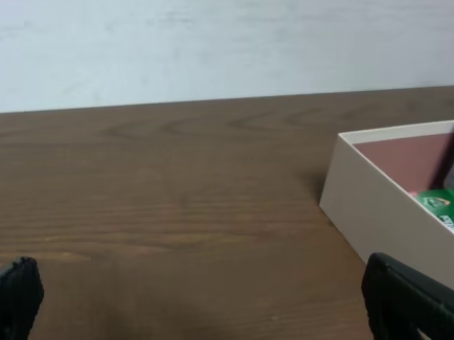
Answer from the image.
the green packet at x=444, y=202 lateral offset from the jaws	Right 9.6 in.
the green packet approach depth from the jaw tips	8.0 in.
